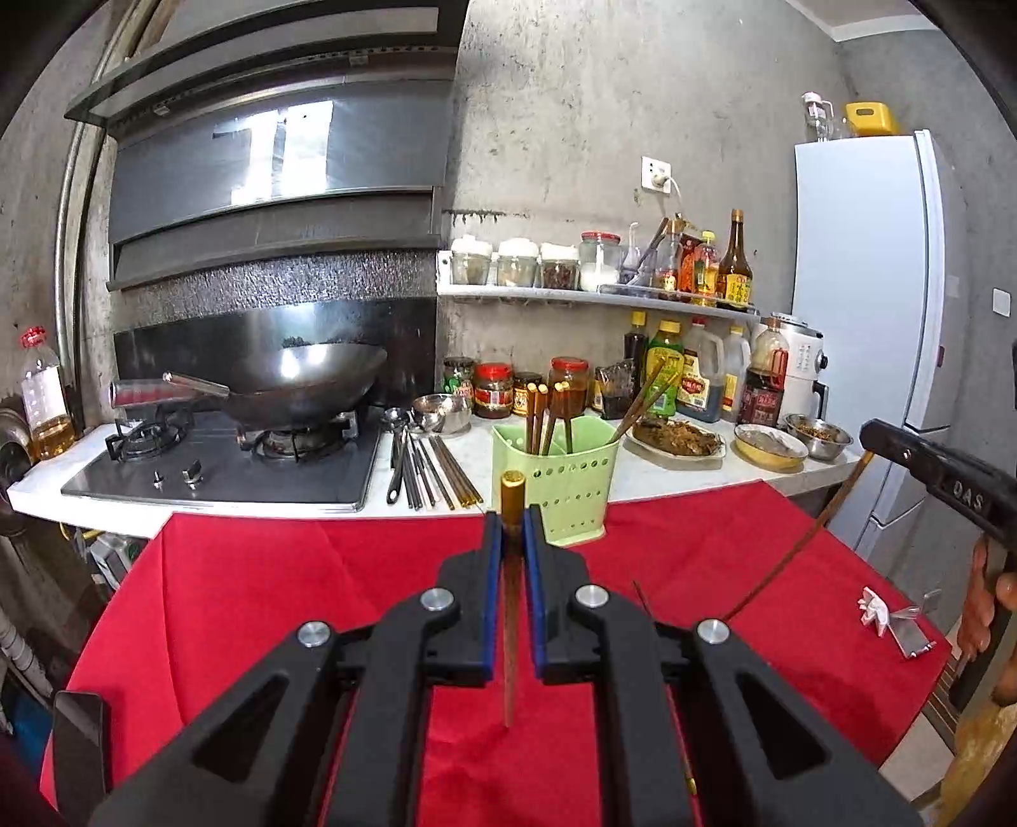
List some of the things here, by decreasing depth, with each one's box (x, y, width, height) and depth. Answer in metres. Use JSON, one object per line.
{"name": "plastic oil bottle", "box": [676, 316, 49, 106], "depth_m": 0.920}
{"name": "plastic oil bottle", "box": [645, 319, 39, 98], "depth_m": 0.915}
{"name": "glass jar", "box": [512, 372, 31, 45], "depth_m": 0.898}
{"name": "glass jar", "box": [549, 356, 41, 63], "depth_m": 0.872}
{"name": "glass jar", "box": [474, 363, 40, 56], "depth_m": 0.860}
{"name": "glass jar", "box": [442, 356, 33, 54], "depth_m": 0.849}
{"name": "metal bowl", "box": [412, 394, 60, 41], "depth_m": 0.774}
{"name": "glass jar", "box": [579, 231, 44, 62], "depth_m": 0.764}
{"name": "glass jar", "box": [540, 244, 39, 46], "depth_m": 0.759}
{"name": "glass jar", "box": [496, 238, 43, 50], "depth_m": 0.742}
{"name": "metal bowl", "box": [786, 414, 68, 48], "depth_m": 0.736}
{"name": "plate of food", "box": [626, 417, 100, 52], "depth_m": 0.723}
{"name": "glass jar", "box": [451, 235, 42, 51], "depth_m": 0.717}
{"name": "plate of food", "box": [735, 424, 74, 47], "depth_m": 0.687}
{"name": "black gas stove", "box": [62, 407, 319, 105], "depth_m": 0.579}
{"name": "black wok", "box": [163, 343, 224, 88], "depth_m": 0.546}
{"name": "green plastic basket", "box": [492, 416, 126, 130], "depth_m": 0.445}

